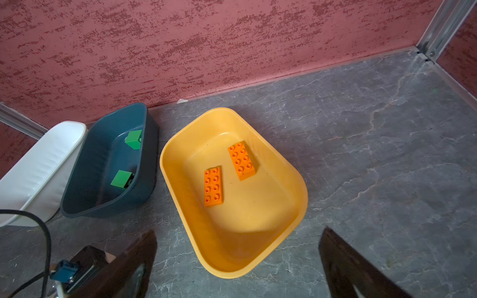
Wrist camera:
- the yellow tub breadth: 16.2cm
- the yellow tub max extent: 24.6cm
